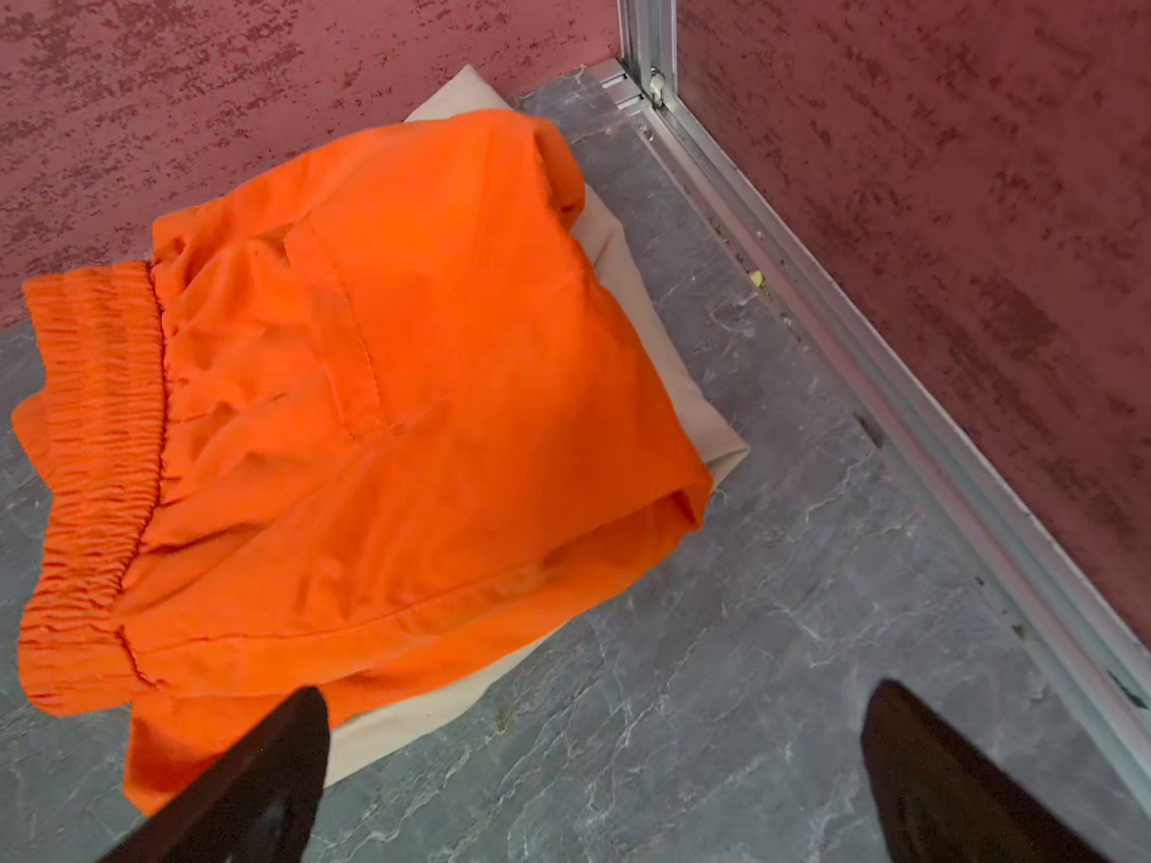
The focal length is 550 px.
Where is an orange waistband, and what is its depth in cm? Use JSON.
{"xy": [90, 428], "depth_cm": 23.9}
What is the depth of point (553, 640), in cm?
24.4
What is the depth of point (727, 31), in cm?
35.9
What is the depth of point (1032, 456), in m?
0.263
